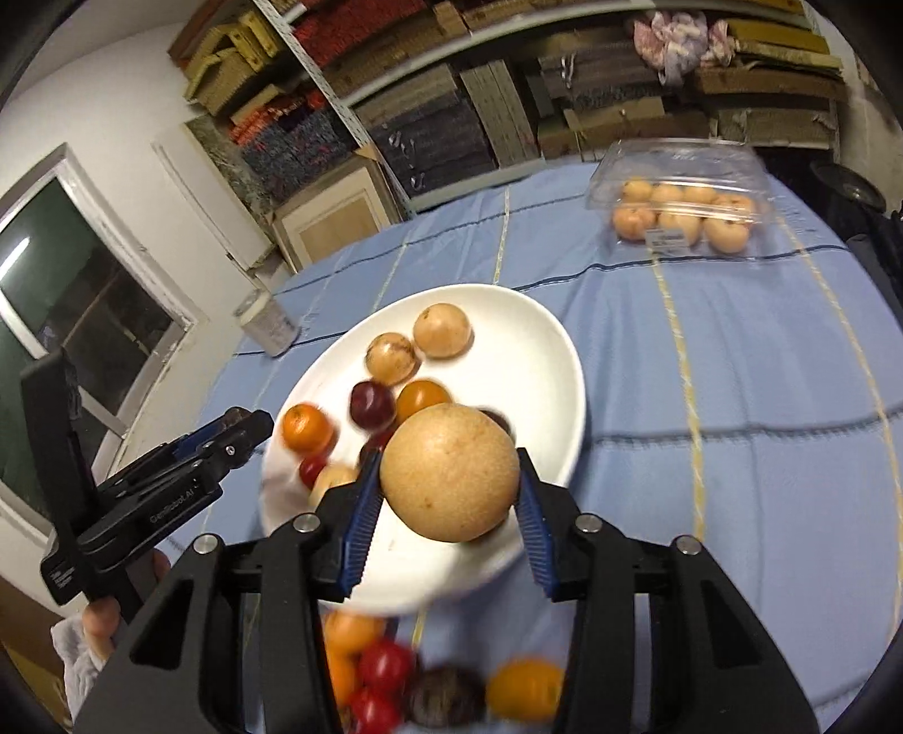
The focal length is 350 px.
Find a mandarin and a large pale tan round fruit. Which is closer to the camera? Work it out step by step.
Mandarin: at (306, 428), depth ≈ 26.0 cm
Large pale tan round fruit: at (450, 472), depth ≈ 10.2 cm
Comparison: 10.2 < 26.0
Closer: large pale tan round fruit
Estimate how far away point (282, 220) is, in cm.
133.6
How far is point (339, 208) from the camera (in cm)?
123.5
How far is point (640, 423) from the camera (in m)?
0.183
